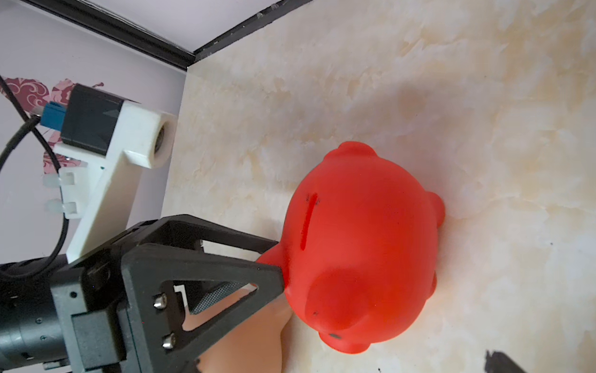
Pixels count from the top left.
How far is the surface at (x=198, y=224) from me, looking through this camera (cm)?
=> I'd say 23.6 cm.
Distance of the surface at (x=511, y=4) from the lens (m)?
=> 0.211 m, roughly.
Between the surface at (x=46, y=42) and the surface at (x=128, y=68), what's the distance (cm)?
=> Around 11.9 cm.
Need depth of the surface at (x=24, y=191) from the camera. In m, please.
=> It's roughly 0.597 m from the lens.
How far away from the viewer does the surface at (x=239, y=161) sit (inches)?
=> Its depth is about 18.4 in.
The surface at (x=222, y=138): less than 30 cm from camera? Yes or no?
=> no
